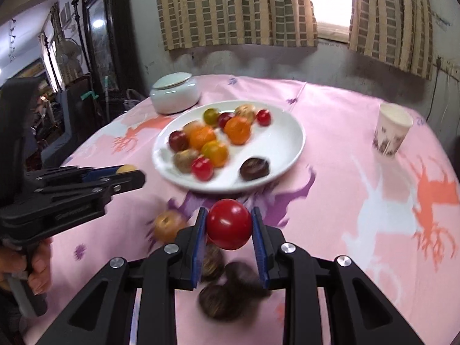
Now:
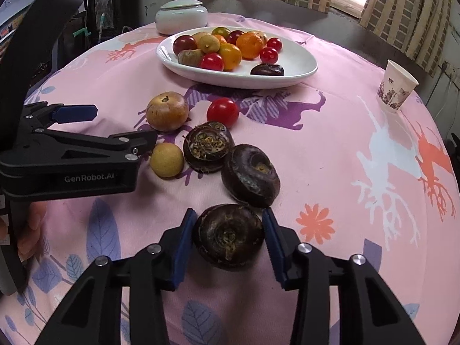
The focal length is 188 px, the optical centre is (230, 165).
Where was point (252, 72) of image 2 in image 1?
[240, 172]
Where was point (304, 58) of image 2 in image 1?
[293, 132]
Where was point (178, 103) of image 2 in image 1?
[175, 224]
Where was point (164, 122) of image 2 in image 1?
[168, 240]
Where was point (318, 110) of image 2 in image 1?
[306, 194]
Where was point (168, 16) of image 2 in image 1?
[162, 96]
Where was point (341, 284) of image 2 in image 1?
on the gripper
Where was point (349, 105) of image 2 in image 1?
[341, 174]
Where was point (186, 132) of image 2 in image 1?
hidden
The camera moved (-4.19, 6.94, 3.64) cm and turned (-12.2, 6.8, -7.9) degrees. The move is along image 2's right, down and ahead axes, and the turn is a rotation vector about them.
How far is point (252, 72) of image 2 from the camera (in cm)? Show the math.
Same point in image 1: (240, 172)
Lens distortion: too large to triangulate
Depth by eye ≈ 21.1 cm
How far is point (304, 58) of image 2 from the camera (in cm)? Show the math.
Same point in image 1: (293, 132)
Lens distortion: too large to triangulate
Depth by eye ≈ 26.5 cm
